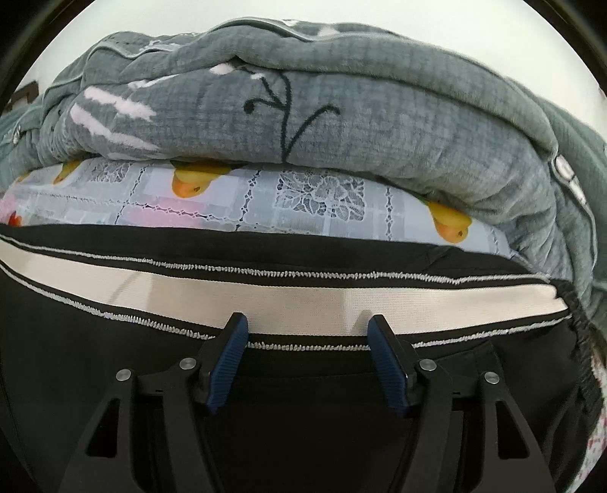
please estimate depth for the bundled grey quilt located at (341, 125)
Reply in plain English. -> Maybe 14.6 cm.
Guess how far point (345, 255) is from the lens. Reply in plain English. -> That's 14.4 cm.
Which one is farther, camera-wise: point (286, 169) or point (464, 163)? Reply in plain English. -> Point (286, 169) is the more distant one.
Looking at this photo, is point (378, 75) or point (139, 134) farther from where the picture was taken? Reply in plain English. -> Point (139, 134) is the farther one.
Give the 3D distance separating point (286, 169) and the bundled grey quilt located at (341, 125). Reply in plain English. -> Just about 7.1 cm.
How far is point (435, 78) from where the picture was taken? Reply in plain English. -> About 11.3 cm from the camera.
